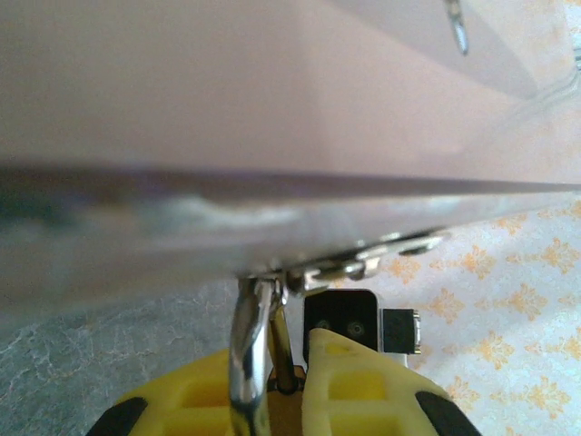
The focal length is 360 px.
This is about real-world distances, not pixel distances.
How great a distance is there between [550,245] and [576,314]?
112 millimetres

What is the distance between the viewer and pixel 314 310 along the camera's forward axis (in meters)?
0.199

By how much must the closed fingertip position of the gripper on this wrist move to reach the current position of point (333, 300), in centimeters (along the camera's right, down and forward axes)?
(2.5, 1.0, 10.5)

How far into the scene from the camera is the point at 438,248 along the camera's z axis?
0.638 metres

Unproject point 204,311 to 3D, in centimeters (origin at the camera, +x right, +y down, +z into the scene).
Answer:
(-6.0, 6.8, 26.5)

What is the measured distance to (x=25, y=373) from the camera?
0.440 ft

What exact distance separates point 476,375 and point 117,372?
0.580 meters

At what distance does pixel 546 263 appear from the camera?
0.583 meters

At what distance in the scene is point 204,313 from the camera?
26.4cm

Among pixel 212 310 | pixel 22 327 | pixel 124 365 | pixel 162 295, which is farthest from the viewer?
pixel 212 310

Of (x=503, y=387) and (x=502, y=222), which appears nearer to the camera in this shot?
(x=503, y=387)

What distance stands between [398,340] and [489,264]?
509 millimetres

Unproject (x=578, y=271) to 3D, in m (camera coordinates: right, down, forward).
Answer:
(0.469, 0.084, 0.567)

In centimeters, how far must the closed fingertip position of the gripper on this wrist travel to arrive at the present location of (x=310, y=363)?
2.1

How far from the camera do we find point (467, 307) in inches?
23.59

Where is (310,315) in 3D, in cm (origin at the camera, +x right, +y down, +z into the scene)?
(1.4, 5.4, 19.8)

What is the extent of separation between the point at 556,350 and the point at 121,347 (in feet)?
2.092

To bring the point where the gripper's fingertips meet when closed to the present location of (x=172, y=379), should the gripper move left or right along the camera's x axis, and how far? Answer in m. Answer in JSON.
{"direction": "left", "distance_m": 0.023}

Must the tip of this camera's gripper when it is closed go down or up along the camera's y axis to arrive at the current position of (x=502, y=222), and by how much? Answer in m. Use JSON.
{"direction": "up", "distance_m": 0.029}

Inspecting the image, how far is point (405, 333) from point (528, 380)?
51.2cm

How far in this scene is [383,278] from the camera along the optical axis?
651 mm

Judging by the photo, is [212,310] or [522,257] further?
[522,257]

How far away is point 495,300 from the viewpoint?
59.0 cm

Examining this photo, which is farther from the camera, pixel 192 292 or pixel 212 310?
pixel 212 310

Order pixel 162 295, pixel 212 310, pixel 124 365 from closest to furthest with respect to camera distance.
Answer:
pixel 124 365, pixel 162 295, pixel 212 310

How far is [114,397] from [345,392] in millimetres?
149

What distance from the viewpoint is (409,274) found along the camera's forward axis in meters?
0.640
